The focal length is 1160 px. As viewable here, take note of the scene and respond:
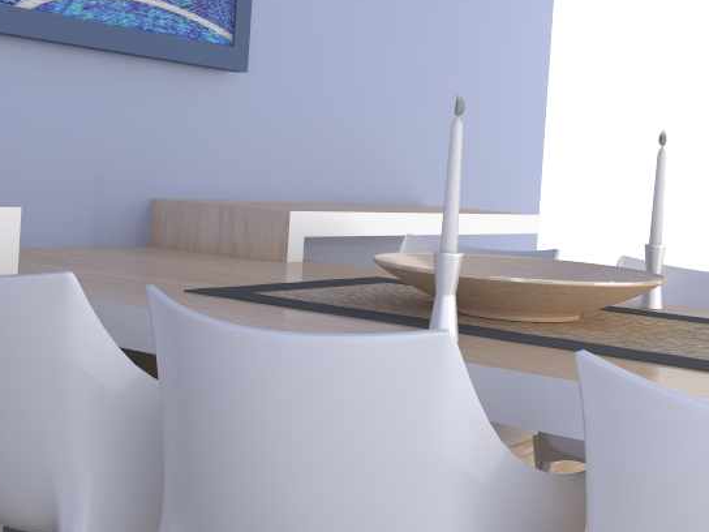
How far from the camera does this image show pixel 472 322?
5.95 ft

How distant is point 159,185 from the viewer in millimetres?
3019

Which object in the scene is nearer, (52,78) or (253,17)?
(52,78)

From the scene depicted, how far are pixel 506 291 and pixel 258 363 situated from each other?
1.99ft

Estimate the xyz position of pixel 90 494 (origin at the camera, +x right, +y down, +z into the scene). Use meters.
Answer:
(-0.35, 0.30, 1.57)

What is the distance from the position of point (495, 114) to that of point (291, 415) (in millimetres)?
3300

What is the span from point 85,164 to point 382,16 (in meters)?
1.31

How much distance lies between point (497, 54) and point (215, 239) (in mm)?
1878

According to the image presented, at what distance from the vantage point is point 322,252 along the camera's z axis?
11.8ft

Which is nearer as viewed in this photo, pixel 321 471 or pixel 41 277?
pixel 321 471

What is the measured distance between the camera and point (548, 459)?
2.36m

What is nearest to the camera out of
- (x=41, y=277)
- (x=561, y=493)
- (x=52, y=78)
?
(x=561, y=493)

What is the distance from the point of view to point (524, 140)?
4.60 m

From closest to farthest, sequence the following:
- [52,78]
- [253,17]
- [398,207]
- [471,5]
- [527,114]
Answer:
[52,78], [253,17], [398,207], [471,5], [527,114]

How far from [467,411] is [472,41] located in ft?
10.4

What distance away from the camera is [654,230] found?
2198 mm

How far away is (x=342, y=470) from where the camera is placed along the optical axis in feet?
4.02

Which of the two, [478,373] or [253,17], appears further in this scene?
[253,17]

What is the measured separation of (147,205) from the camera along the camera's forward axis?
299 centimetres

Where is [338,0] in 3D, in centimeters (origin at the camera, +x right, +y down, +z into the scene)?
(-5, -82, 354)

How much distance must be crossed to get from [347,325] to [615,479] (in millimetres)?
705

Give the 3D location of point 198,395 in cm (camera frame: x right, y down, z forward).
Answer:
(-18, 15, 132)

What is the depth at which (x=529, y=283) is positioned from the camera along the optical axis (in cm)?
171
